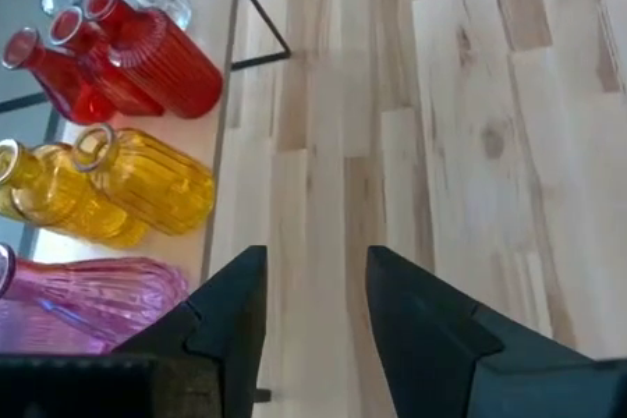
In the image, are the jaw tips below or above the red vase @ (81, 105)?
Below.
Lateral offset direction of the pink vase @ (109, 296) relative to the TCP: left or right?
Left.
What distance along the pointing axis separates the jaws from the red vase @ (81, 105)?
33.9 centimeters.
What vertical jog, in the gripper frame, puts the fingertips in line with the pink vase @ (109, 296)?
Down by 11.4 centimeters.
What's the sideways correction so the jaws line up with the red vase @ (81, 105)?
Left by 20.5 centimeters.
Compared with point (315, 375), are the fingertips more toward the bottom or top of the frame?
Top.
